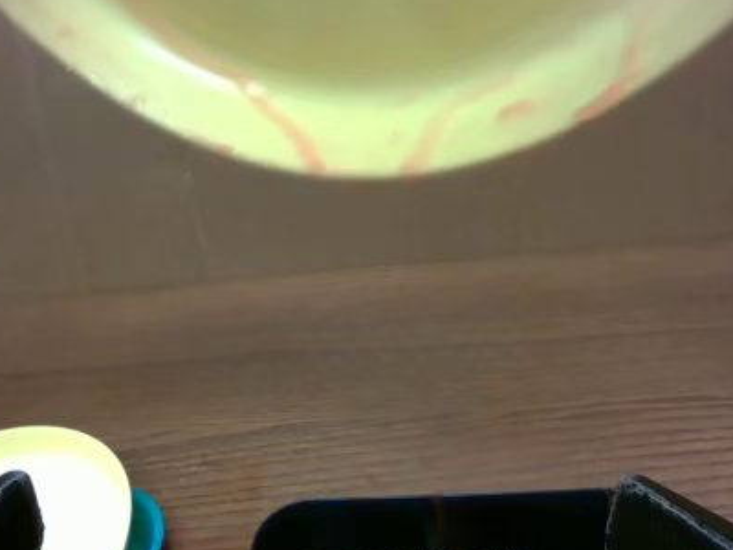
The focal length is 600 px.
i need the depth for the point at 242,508 I'd estimate 337 millimeters.
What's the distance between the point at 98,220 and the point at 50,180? The distance is about 63 millimeters.
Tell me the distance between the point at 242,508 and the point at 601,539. roughly 190 millimeters
